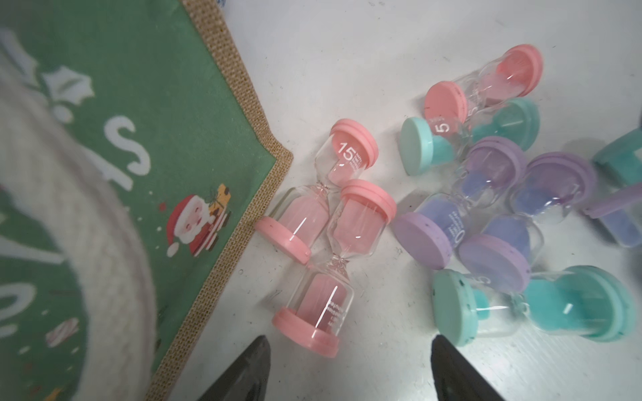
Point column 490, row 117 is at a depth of 18.9 centimeters.
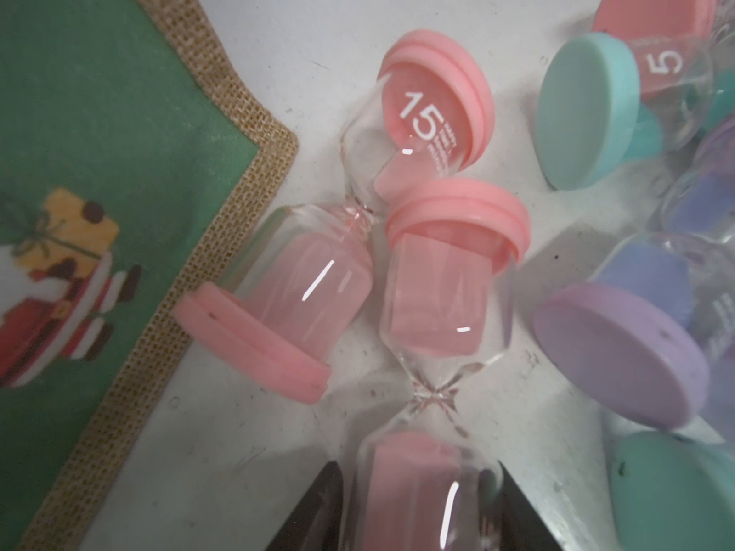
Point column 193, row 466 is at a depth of 10.6 centimeters.
